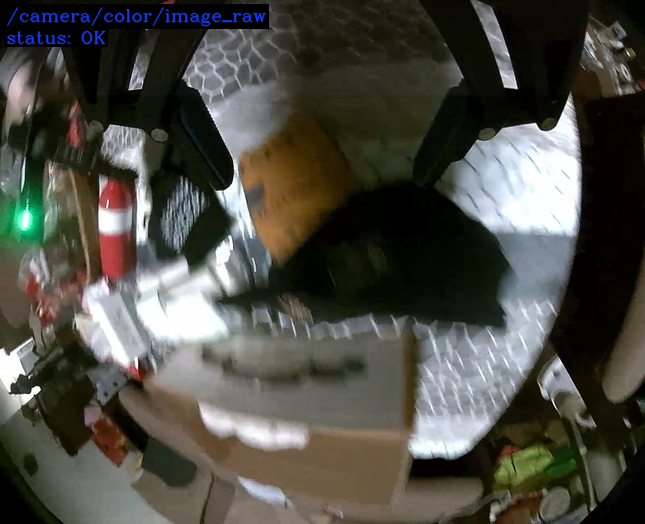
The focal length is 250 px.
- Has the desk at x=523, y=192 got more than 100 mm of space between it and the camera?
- yes
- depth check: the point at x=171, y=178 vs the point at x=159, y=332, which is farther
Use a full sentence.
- Comparing the point at x=159, y=332 and the point at x=171, y=178, the more distant object is the point at x=159, y=332.
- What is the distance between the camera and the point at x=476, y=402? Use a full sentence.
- The point at x=476, y=402 has a depth from the camera of 313 mm.
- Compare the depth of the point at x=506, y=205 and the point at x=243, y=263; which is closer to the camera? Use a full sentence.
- Between the point at x=506, y=205 and the point at x=243, y=263, the one more in the foreground is the point at x=506, y=205.
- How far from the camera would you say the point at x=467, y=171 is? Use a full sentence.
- Seen from the camera, the point at x=467, y=171 lies at a depth of 224 mm.
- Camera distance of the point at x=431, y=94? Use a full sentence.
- Judging by eye, the point at x=431, y=94 is 206 mm from the camera.
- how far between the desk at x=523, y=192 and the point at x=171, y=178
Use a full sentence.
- The direct distance between the desk at x=523, y=192 and the point at x=171, y=178 works out to 453 mm.
